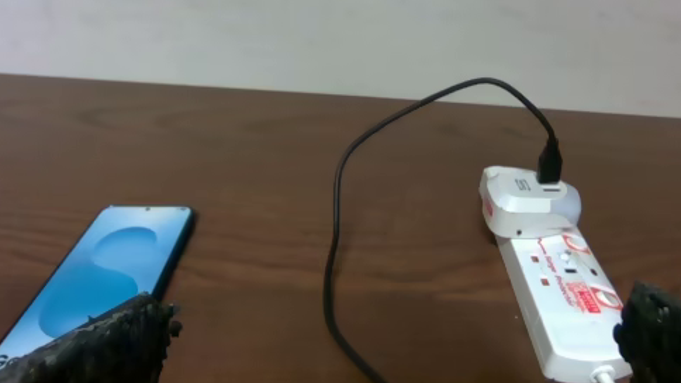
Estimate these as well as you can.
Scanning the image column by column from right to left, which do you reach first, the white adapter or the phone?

the white adapter

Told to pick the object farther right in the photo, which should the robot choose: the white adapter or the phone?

the white adapter

